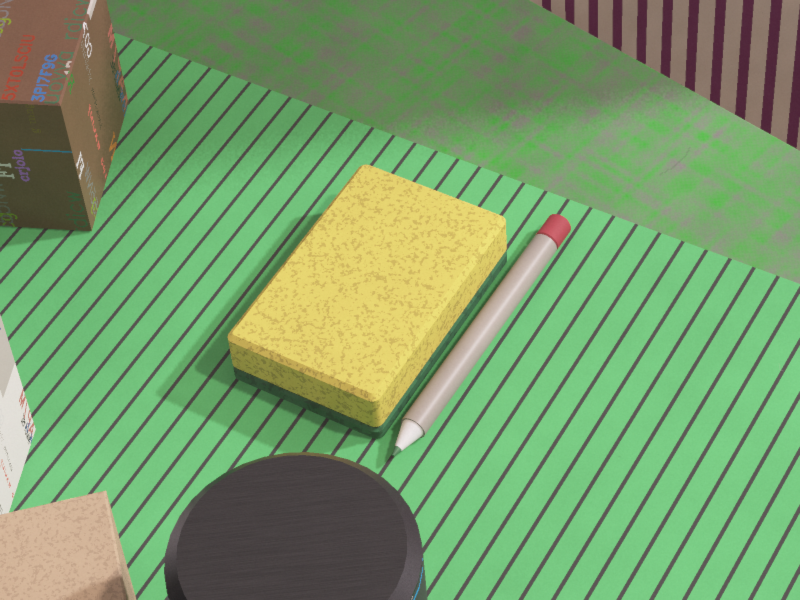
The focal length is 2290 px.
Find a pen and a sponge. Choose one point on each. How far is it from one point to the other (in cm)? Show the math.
Pen: at (482, 331), depth ~ 82.8 cm
Sponge: at (369, 300), depth ~ 82.0 cm
Gap in the image plane ~ 4.2 cm
Depth gap = 82.8 - 82.0 = 0.8 cm
Distance = sqrt(gap in the image plane**2 + depth gap**2) = sqrt(4.2**2 + 0.8**2) = 4.3 cm
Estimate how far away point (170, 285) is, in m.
0.86
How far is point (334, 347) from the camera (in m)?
0.81
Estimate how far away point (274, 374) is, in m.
0.81
